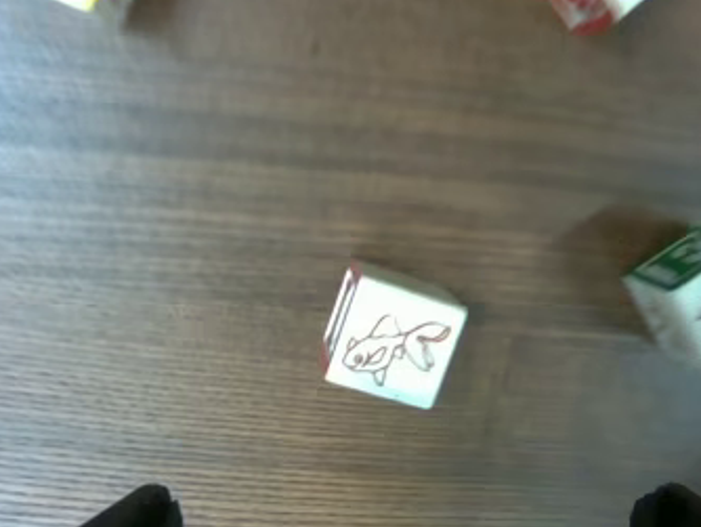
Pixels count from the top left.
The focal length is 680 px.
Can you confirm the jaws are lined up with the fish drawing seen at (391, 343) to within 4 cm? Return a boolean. True
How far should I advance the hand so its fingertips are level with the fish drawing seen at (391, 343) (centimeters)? 8.2 cm
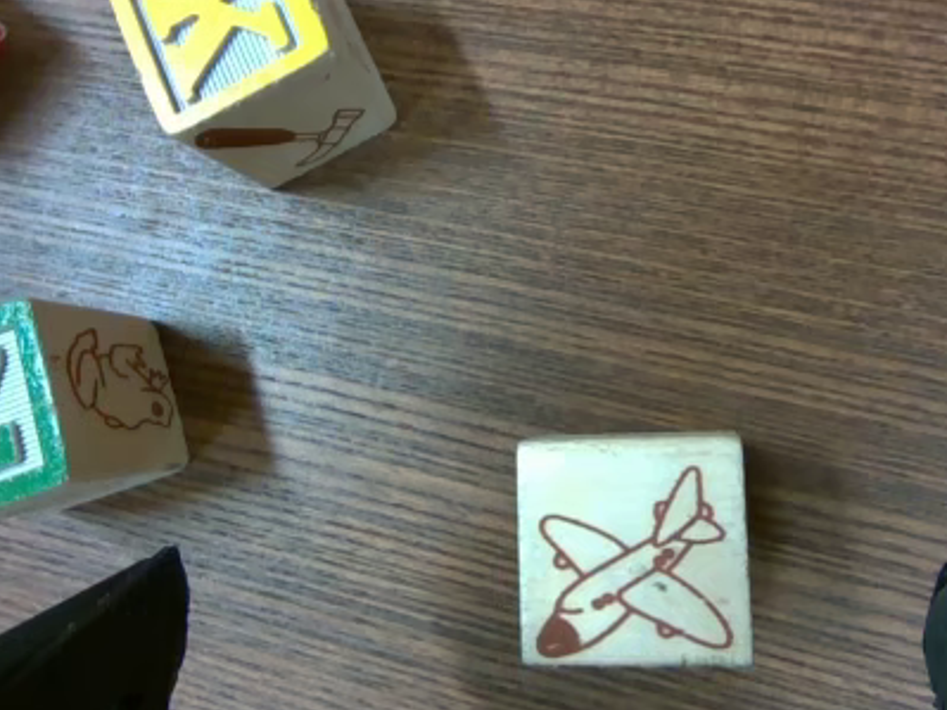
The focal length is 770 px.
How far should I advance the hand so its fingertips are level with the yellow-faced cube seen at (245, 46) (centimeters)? 5.0 cm
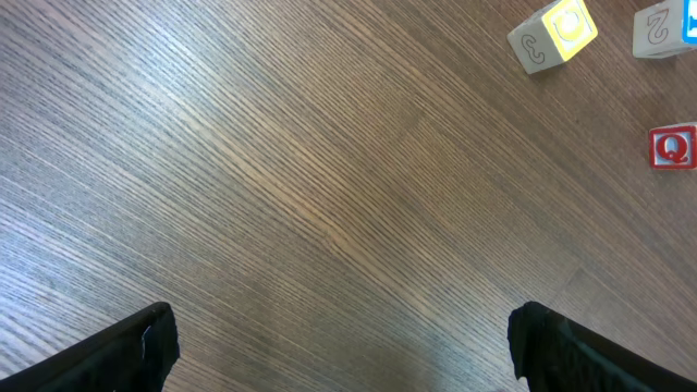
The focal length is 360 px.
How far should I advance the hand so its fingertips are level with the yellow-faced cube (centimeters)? 15.1 cm
